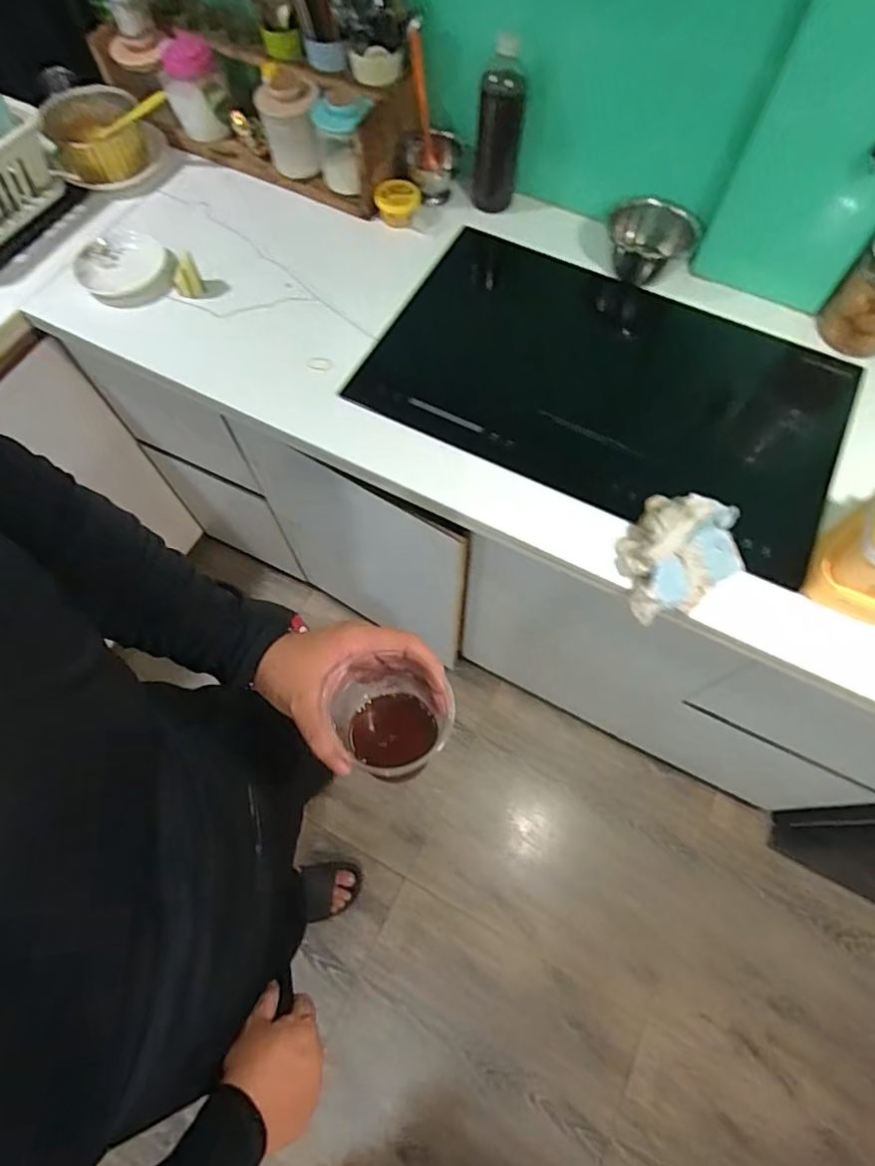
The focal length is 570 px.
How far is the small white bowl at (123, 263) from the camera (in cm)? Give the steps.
Endpoints: (73, 267), (172, 267)
Real size ≈ 17.4 cm
Size in the image = 172 − 73 = 99 px
Depth = focal length × real size ÷ size in the image = 570 × 17.4 ÷ 99 = 100.2 cm
